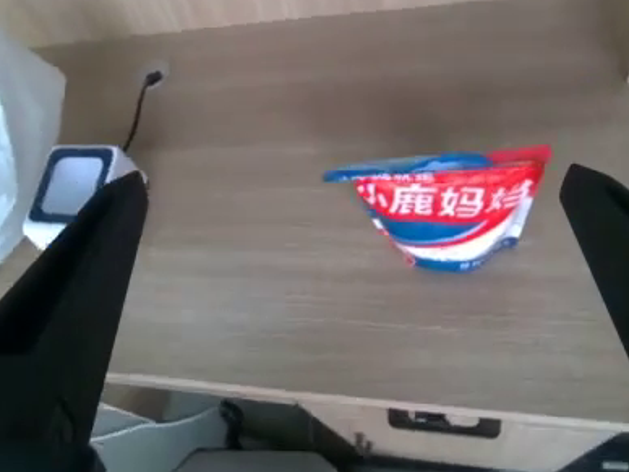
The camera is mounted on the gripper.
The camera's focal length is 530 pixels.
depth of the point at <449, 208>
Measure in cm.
The camera is 41 centimeters from the point at <449, 208>.

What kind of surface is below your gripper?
It's a light greyish-brown wood-grain desk or tabletop.

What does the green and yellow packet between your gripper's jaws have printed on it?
It's red, blue and white, with Chinese characters.

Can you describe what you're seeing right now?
Between my two black gripper fingers, a colourful packet with Chinese writing is above a wooden surface, with a small white device with a dark-framed screen off to the left.

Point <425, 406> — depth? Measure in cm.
It's about 45 centimeters away.

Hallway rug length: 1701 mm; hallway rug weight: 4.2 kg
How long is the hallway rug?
1701 mm

